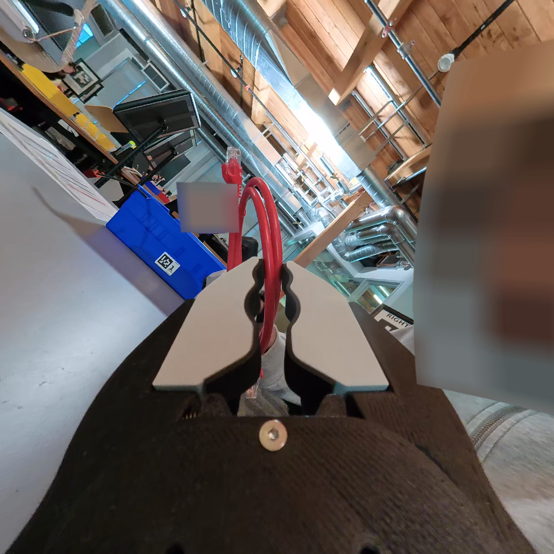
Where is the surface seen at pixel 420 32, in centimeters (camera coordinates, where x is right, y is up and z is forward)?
(127.4, 217.2, 206.2)

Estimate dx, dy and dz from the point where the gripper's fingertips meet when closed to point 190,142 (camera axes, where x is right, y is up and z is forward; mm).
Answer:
(-527, 815, 1282)

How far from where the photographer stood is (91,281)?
0.257m

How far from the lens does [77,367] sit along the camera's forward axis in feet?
0.522

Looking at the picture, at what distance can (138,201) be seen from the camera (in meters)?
0.444

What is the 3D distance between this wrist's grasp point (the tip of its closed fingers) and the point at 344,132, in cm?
300.8

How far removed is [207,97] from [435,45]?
164.45 inches

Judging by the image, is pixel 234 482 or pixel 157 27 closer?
pixel 234 482

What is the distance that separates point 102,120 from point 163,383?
298.0cm

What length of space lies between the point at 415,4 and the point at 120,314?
10.476 feet

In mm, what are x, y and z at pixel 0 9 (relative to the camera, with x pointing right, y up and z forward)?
(-252, 244, 212)

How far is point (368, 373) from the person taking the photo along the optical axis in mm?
67

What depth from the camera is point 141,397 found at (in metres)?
0.061

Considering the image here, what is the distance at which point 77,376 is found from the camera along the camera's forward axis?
0.154 metres

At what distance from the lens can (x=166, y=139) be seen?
4.084ft

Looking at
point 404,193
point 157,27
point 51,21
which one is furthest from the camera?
point 157,27

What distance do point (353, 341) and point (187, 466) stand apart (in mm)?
55

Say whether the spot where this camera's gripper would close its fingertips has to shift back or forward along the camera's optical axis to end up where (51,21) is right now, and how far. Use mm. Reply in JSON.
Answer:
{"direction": "forward", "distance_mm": 120}

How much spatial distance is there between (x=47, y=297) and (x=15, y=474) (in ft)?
0.446

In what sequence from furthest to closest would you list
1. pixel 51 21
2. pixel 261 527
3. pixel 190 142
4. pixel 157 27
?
pixel 157 27 > pixel 190 142 > pixel 51 21 > pixel 261 527

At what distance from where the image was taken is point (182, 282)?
476mm

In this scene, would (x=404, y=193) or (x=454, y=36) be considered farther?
(x=404, y=193)

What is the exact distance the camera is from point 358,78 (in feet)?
8.668

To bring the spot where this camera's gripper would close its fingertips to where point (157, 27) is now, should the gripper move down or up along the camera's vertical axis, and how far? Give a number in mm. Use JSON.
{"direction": "up", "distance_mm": 4472}

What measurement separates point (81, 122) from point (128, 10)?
480.9 centimetres

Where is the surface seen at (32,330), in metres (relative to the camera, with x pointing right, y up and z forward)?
(-0.161, -0.035, 0.153)

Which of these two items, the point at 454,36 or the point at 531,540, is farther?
the point at 454,36
